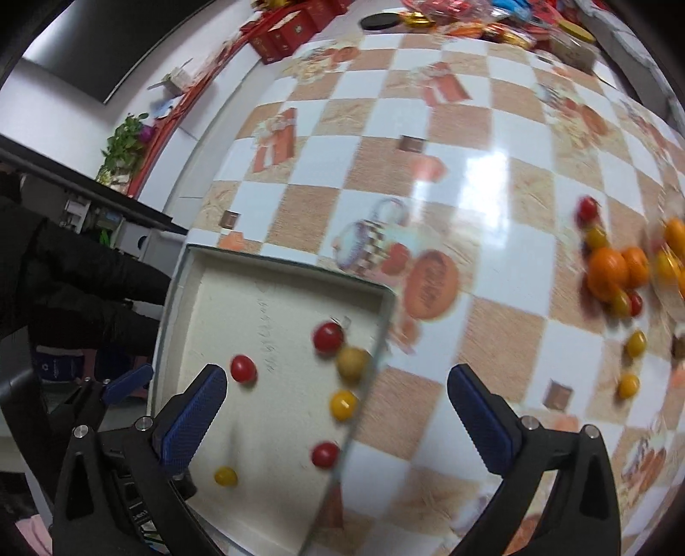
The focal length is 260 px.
Please tell me the depth of the spot at [532, 332] as seen from the camera. In mm, please. Return JSON. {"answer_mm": 146}
From the camera, how far is the spot at [329, 65] in mm? Return JSON. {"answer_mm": 271}
For this image, determine the depth of the spot at [194, 135]. In mm, please. Return JSON. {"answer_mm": 1169}
